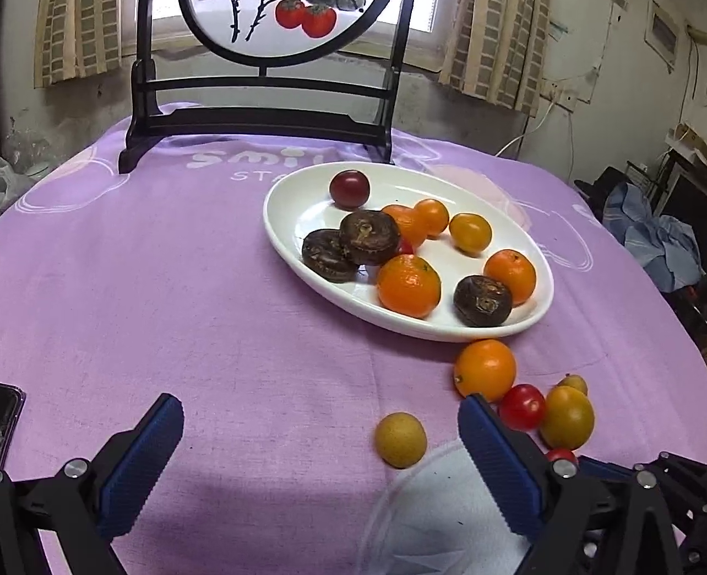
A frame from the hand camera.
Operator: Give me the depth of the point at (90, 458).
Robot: About 11.4 cm.
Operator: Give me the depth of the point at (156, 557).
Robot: About 9.3 cm.
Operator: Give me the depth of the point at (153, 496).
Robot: About 11.4 cm.
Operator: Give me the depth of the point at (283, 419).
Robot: About 16.3 cm.
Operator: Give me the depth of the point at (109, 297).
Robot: About 19.2 cm.
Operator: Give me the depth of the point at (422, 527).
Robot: About 13.2 cm.
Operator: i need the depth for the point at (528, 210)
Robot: About 43.2 cm.
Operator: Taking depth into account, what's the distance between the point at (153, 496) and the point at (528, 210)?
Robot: About 51.2 cm.
